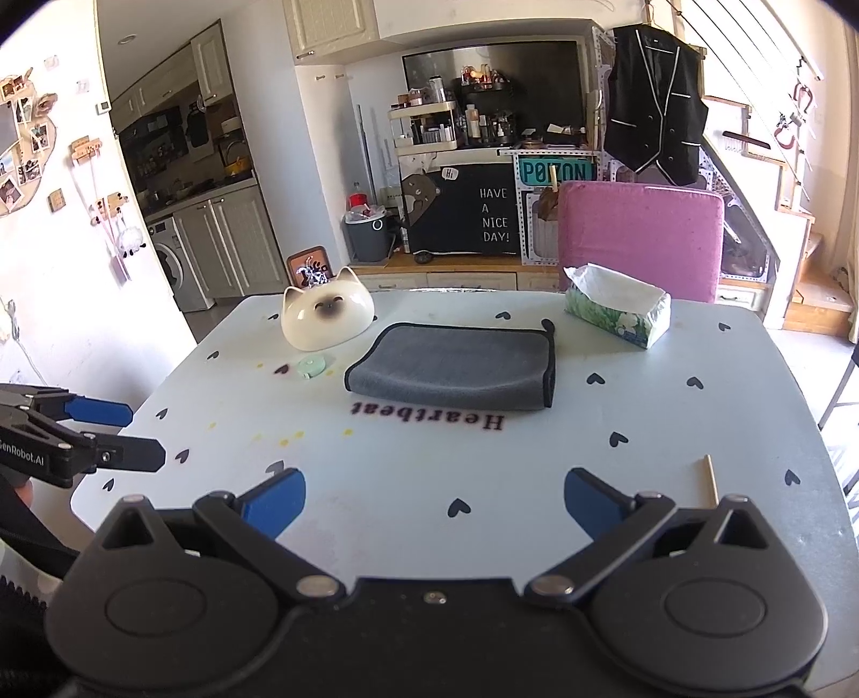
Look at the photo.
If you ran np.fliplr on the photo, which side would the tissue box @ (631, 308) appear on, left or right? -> left
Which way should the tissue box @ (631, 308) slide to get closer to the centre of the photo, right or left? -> left
